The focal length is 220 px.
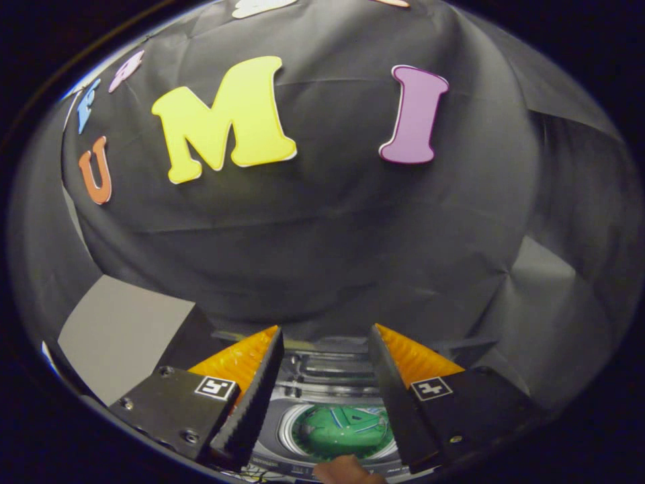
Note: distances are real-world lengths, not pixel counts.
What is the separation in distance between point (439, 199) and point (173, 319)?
2.015 feet

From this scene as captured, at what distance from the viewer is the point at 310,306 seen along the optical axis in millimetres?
807

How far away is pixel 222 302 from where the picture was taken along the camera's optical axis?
2.756 ft

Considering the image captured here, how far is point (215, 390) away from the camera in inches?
2.35

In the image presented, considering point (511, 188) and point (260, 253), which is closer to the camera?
point (511, 188)

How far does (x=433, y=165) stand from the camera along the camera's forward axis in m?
0.44

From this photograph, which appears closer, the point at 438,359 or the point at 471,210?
the point at 438,359

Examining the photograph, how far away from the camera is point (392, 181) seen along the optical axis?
0.47m

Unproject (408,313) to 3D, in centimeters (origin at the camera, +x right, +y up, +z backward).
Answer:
(31.7, -30.3, -73.5)

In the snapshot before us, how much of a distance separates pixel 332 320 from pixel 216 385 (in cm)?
86.7

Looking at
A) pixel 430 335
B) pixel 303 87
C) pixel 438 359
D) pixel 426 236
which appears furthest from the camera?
pixel 430 335

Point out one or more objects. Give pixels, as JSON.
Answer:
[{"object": "grey panel", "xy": [120, 336]}, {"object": "washing machine", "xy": [325, 376]}]

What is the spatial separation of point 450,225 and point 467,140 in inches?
10.21

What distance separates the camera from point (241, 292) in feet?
2.55

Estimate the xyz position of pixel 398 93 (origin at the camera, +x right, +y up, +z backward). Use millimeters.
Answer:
(146, 342, -320)

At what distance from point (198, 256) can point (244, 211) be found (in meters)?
0.29

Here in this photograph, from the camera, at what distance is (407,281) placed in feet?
2.20

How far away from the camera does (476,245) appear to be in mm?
486
